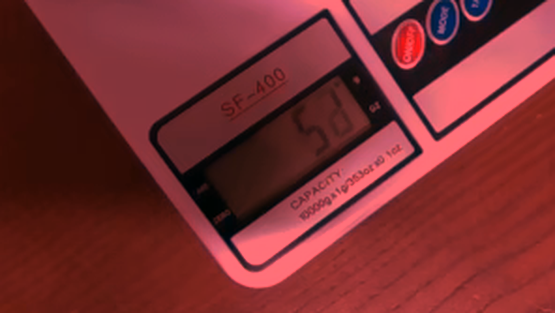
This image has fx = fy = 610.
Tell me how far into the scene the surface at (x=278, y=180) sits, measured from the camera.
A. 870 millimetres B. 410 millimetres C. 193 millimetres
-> C. 193 millimetres
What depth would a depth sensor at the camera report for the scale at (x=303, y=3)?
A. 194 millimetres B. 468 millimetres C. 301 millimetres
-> A. 194 millimetres
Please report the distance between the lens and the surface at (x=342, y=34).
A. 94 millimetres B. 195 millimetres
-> B. 195 millimetres
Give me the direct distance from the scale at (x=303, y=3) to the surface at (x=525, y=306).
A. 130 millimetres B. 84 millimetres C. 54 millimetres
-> A. 130 millimetres
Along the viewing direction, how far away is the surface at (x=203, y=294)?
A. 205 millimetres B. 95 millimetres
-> A. 205 millimetres
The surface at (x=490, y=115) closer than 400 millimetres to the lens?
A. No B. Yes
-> B. Yes
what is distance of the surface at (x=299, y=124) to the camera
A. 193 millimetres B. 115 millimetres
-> A. 193 millimetres
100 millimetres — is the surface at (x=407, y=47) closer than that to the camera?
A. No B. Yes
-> A. No
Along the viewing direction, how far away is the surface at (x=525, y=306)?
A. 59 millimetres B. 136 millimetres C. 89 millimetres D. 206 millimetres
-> D. 206 millimetres
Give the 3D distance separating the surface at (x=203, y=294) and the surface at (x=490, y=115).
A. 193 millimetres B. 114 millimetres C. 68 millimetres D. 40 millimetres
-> B. 114 millimetres
